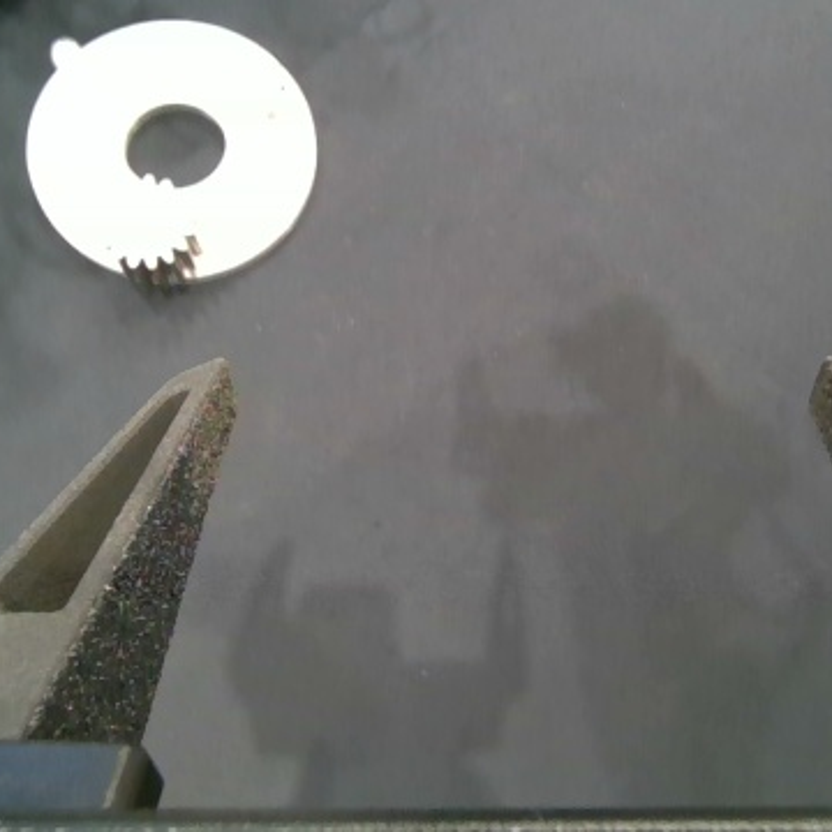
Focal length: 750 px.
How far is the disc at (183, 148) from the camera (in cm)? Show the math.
Real size: about 13.7 cm
Edge pixels: (32, 181), (312, 122)
Apparent size = sqrt((312 - 32)^2 + (181 - 122)^2) = 286 px
Distance from the camera = focal length * real size / apparent size = 750 * 13.7 / 286 = 35.9 cm
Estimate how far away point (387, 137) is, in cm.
39.2
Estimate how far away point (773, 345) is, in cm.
39.4
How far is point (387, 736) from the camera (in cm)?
33.6
